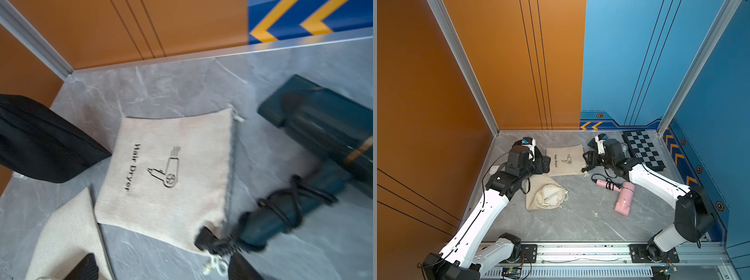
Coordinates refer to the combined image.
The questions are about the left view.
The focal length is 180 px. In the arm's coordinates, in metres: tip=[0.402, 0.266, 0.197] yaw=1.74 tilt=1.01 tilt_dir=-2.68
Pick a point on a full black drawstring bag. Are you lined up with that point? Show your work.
Full black drawstring bag: at (26, 138)
Where the gripper would land, going straight down: (219, 263)
Offset right in the image: about -0.256 m
Offset up in the image: about 0.160 m
Image right, in the arm's axes = (cos(yaw), sin(yaw)) = (cos(1.74), sin(1.74)) = (-0.168, 0.986)
Image up, in the arm's axes = (-sin(yaw), cos(yaw)) = (-0.986, -0.168)
Move = offset right * image right + offset up * image up = -0.256 * (-0.168, 0.986) + 0.160 * (-0.986, -0.168) = (-0.115, -0.279) m
New position = tip + move = (0.402, 0.266) + (-0.115, -0.279) = (0.287, -0.013) m
Length of the move = sqrt((-0.115)^2 + (-0.279)^2) = 0.302 m
Lined up (within 0.02 m)? 0.302 >= 0.02, so no
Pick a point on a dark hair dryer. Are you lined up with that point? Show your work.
Dark hair dryer: at (347, 135)
Where the gripper would land, going straight down: (219, 263)
Offset right in the image: about 0.151 m
Offset up in the image: about 0.109 m
Image right, in the arm's axes = (cos(yaw), sin(yaw)) = (cos(1.74), sin(1.74)) = (-0.168, 0.986)
Image up, in the arm's axes = (-sin(yaw), cos(yaw)) = (-0.986, -0.168)
Move = offset right * image right + offset up * image up = 0.151 * (-0.168, 0.986) + 0.109 * (-0.986, -0.168) = (-0.133, 0.131) m
New position = tip + move = (0.402, 0.266) + (-0.133, 0.131) = (0.269, 0.397) m
Length of the move = sqrt((-0.133)^2 + 0.131^2) = 0.187 m
Lined up (within 0.02 m)? 0.187 >= 0.02, so no
